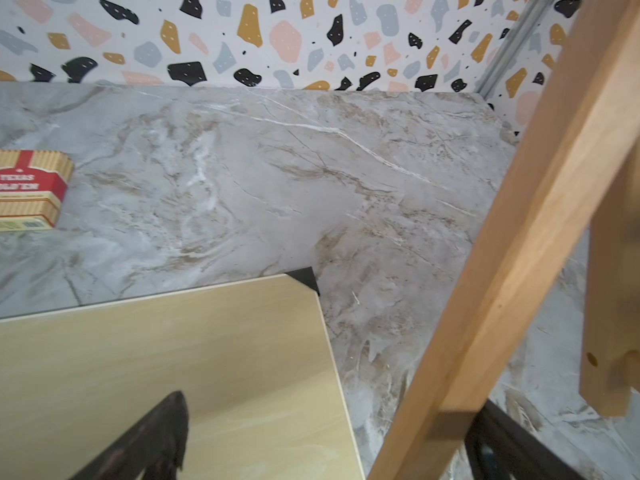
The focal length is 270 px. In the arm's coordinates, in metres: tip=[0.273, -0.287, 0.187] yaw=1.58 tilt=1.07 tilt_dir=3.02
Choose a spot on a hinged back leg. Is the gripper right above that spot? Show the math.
Hinged back leg: at (526, 249)
Going straight down, the gripper lands at: (275, 425)
Error right in the picture ≈ 0.028 m
Error up in the picture ≈ 0.022 m
Picture right, in the arm's axes = (cos(yaw), sin(yaw)) = (cos(1.58), sin(1.58)) = (-0.009, 1.000)
Picture up, in the arm's axes = (-sin(yaw), cos(yaw)) = (-1.000, -0.009)
Move = error right × picture right + error up × picture up = 0.028 × (-0.009, 1.000) + 0.022 × (-1.000, -0.009) = (-0.022, 0.028) m
Target = tip + move = (0.273, -0.287) + (-0.022, 0.028) = (0.251, -0.259) m
Length of the move = √((-0.022)² + 0.028²) = 0.036 m
Lined up (within 0.02 m)? 0.036 ≥ 0.02, so no
